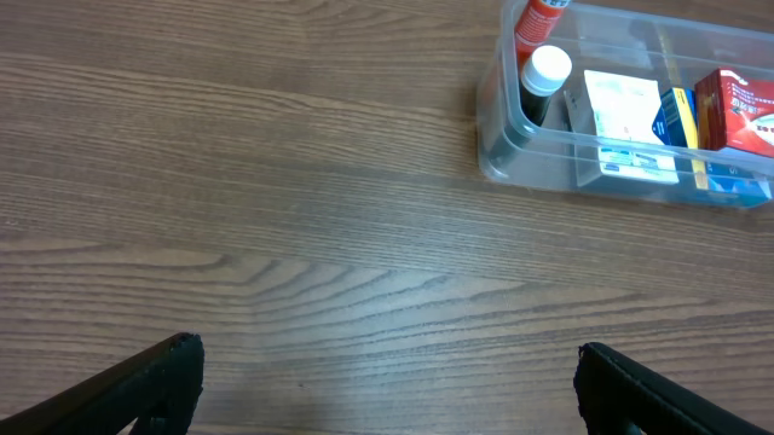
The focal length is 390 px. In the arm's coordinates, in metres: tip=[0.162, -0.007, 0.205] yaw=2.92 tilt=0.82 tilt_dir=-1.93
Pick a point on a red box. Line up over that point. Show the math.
Red box: pixel (734, 100)
Going straight down, the gripper lands at: (343, 360)
Gap right in the picture ≈ 0.338 m
Gap up in the picture ≈ 0.222 m
Picture right, in the arm's axes = (cos(yaw), sin(yaw)) = (cos(2.92), sin(2.92)) = (-0.976, 0.220)
Picture up, in the arm's axes = (-sin(yaw), cos(yaw)) = (-0.220, -0.976)
Move = gap right × picture right + gap up × picture up = 0.338 × (-0.976, 0.220) + 0.222 × (-0.220, -0.976) = (-0.379, -0.142) m
Goal = tip + move = (0.162, -0.007) + (-0.379, -0.142) = (-0.217, -0.149) m
Length of the move = √((-0.379)² + (-0.142)²) = 0.405 m
Lined up before moving (within 0.02 m)? 0.405 ≥ 0.02, so no
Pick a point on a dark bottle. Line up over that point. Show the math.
Dark bottle: pixel (547, 70)
Going straight down, the gripper lands at: (343, 360)
Gap right in the picture ≈ 0.126 m
Gap up in the picture ≈ 0.188 m
Picture right, in the arm's axes = (cos(yaw), sin(yaw)) = (cos(2.92), sin(2.92)) = (-0.976, 0.220)
Picture up, in the arm's axes = (-sin(yaw), cos(yaw)) = (-0.220, -0.976)
Move = gap right × picture right + gap up × picture up = 0.126 × (-0.976, 0.220) + 0.188 × (-0.220, -0.976) = (-0.164, -0.156) m
Goal = tip + move = (0.162, -0.007) + (-0.164, -0.156) = (-0.002, -0.163) m
Length of the move = √((-0.164)² + (-0.156)²) = 0.226 m
Lined up before moving (within 0.02 m)? 0.226 ≥ 0.02, so no
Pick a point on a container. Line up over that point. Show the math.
Container: pixel (643, 46)
Going straight down, the gripper lands at: (343, 360)
Gap right in the picture ≈ 0.253 m
Gap up in the picture ≈ 0.267 m
Picture right, in the arm's axes = (cos(yaw), sin(yaw)) = (cos(2.92), sin(2.92)) = (-0.976, 0.220)
Picture up, in the arm's axes = (-sin(yaw), cos(yaw)) = (-0.220, -0.976)
Move = gap right × picture right + gap up × picture up = 0.253 × (-0.976, 0.220) + 0.267 × (-0.220, -0.976) = (-0.306, -0.205) m
Goal = tip + move = (0.162, -0.007) + (-0.306, -0.205) = (-0.144, -0.212) m
Length of the move = √((-0.306)² + (-0.205)²) = 0.368 m
Lined up before moving (within 0.02 m)? 0.368 ≥ 0.02, so no
